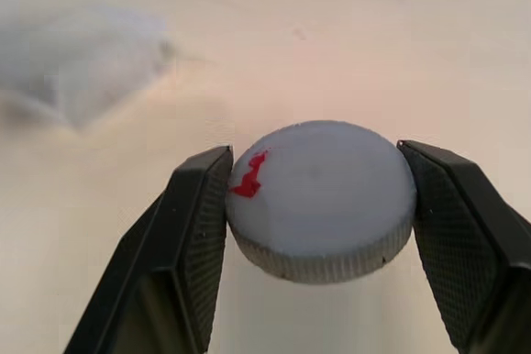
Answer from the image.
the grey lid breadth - 4.4 cm
